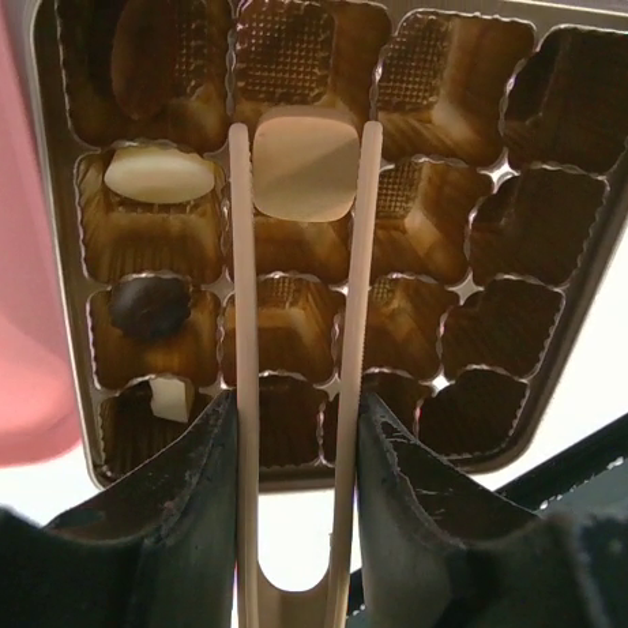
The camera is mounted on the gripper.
- Poking the dark round chocolate at (147, 299) so it moves away from the image's vertical centre line: right or left side? Return JSON.
- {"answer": "right"}
- In which direction, right or left, would the dark round chocolate at (147, 299) travel across the frame if it were taken away from the middle? Return JSON.
- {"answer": "left"}
